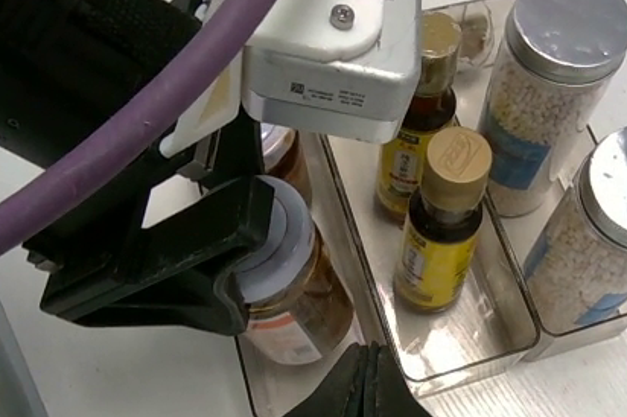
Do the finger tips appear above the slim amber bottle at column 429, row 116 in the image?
No
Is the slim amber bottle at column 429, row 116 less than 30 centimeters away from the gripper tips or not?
Yes
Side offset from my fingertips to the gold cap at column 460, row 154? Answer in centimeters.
Right: 3.3 centimeters
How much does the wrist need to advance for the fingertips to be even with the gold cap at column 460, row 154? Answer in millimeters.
~119 millimeters
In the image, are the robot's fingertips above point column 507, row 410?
Yes
